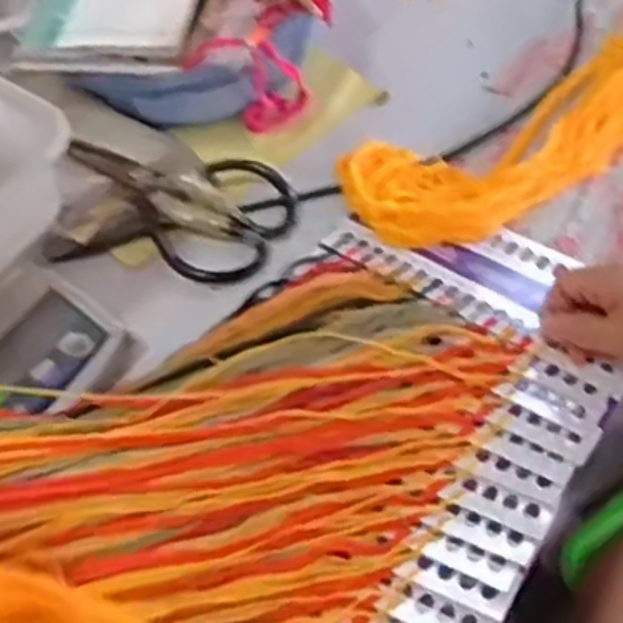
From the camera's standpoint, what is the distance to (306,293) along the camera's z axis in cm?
67.0

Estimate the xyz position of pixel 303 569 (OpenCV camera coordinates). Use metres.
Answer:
(-0.004, 0.148, 0.554)

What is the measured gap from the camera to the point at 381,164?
71.1cm

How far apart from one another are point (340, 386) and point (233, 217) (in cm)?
18.6

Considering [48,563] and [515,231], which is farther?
[515,231]

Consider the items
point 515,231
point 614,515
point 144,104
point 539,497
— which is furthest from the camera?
point 614,515

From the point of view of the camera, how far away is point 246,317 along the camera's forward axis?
0.67m

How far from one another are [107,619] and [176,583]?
4.0cm

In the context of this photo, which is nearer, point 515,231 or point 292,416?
point 292,416

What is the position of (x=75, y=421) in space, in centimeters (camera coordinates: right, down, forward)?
(-14.7, 6.8, 61.4)

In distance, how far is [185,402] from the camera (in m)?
0.61

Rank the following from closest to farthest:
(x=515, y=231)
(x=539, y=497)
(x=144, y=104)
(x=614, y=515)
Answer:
1. (x=539, y=497)
2. (x=515, y=231)
3. (x=144, y=104)
4. (x=614, y=515)

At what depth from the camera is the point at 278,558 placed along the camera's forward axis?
55.6cm

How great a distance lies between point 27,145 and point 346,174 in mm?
232

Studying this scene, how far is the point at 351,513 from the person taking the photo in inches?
22.40

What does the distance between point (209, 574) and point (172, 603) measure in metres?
0.02

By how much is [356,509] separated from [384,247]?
0.675 ft

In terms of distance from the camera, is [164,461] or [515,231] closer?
[164,461]

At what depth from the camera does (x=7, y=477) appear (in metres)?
0.59

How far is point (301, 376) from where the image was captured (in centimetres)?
61.3

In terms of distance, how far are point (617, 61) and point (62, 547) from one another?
0.55m

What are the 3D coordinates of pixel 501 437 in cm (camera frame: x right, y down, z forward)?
(11.8, 7.8, 57.9)

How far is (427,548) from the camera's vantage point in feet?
1.81
